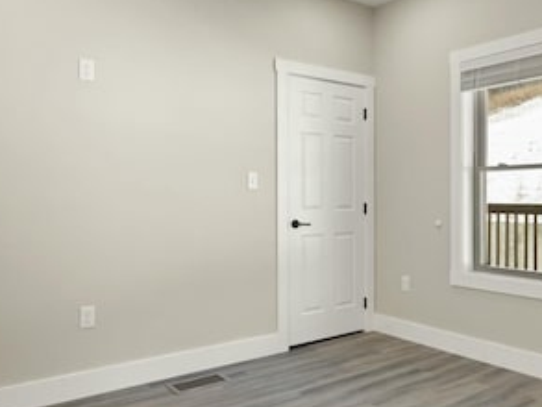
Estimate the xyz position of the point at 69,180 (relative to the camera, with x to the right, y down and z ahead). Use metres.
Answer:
(-1.17, -0.14, 3.39)

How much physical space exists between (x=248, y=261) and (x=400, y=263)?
1.34 meters

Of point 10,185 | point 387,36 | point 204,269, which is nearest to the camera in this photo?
point 10,185

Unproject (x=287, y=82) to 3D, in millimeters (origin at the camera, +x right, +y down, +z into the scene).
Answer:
(162, -963, 4180)

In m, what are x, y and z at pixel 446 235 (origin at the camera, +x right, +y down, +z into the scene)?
(1.41, 0.26, 3.97)

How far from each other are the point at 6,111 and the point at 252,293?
1966 millimetres

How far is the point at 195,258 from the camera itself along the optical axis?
3799 millimetres

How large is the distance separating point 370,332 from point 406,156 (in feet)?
5.25

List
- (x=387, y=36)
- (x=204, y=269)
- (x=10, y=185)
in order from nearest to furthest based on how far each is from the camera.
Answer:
(x=10, y=185) → (x=204, y=269) → (x=387, y=36)

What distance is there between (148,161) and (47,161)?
59 centimetres

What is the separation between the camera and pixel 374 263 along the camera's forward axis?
182 inches

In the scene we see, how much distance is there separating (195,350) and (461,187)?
90.5 inches

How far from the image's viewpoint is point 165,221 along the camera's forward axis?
3.69 meters

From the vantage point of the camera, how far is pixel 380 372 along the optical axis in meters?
3.51

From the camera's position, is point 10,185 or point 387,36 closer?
point 10,185

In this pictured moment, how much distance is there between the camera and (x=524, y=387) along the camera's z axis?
3.08m

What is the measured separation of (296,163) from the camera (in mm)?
4230

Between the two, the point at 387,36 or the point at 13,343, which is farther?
the point at 387,36

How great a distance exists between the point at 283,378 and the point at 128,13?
2.59 metres

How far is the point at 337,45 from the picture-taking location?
4.45m

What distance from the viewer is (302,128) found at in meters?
4.26

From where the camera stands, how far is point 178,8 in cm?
373

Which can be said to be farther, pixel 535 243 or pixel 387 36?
pixel 387 36
